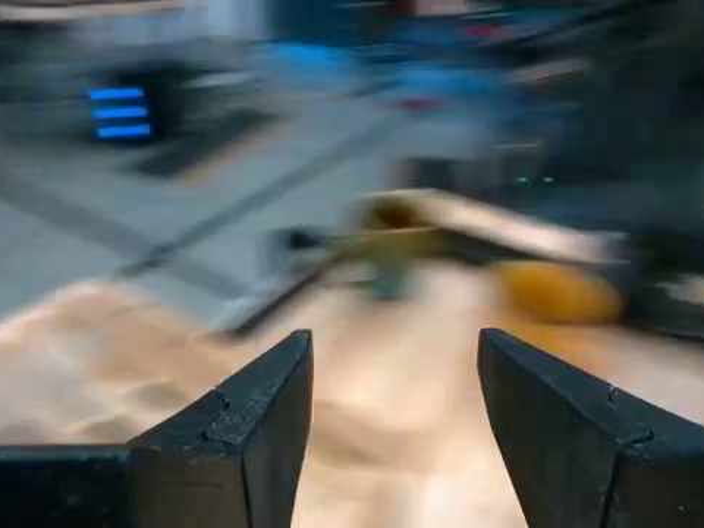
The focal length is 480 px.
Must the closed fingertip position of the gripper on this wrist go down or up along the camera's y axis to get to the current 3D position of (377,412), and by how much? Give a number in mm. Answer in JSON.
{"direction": "down", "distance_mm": 126}

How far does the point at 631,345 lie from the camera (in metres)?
0.561

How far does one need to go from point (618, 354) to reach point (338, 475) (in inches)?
14.20

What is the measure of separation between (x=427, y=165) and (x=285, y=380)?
9.963 ft

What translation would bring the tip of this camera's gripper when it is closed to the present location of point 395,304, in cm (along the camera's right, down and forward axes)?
(4.5, 3.2, 50.0)

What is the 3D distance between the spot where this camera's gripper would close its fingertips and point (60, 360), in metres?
0.257

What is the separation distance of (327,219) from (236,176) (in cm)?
70.6

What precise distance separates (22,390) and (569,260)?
2.220ft

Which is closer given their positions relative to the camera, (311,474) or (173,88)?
(311,474)

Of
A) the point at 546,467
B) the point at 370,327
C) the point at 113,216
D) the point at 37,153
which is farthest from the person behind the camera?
the point at 37,153

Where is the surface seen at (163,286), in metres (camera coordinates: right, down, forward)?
(-0.734, 0.088, 1.843)

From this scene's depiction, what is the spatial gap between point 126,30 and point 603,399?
370.7cm

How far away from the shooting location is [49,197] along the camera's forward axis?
2.393 m

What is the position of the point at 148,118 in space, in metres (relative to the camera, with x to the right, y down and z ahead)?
(-1.210, -0.870, 2.820)

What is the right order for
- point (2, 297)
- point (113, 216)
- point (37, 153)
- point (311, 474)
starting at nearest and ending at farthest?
1. point (311, 474)
2. point (2, 297)
3. point (113, 216)
4. point (37, 153)

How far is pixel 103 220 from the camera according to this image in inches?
87.88

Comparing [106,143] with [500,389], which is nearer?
[500,389]

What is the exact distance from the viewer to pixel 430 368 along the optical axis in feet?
1.696

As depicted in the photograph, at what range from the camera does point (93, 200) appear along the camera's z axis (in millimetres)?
2396

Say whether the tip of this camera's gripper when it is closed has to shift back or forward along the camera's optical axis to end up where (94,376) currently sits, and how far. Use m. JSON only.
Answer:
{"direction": "forward", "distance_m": 0.167}

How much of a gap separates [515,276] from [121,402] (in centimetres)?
40.2

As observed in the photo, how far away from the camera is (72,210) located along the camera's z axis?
7.522 feet

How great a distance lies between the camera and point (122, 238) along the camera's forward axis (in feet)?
6.912

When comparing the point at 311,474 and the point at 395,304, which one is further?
the point at 395,304

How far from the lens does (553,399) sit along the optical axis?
0.239 feet

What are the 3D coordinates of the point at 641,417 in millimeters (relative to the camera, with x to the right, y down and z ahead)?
(40, 21, 64)

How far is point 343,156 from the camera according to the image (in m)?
3.075
